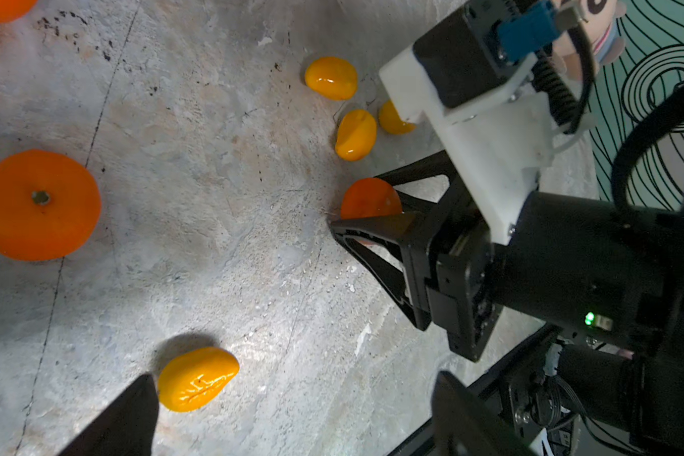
Estimate the yellow ovals located at (354,134)'s real width, not how big it looks in the image. Roughly is fine.
Answer: 27 mm
How far does the camera sit from the yellow ovals located at (354,134)? Roughly is fine.
Answer: 230 mm
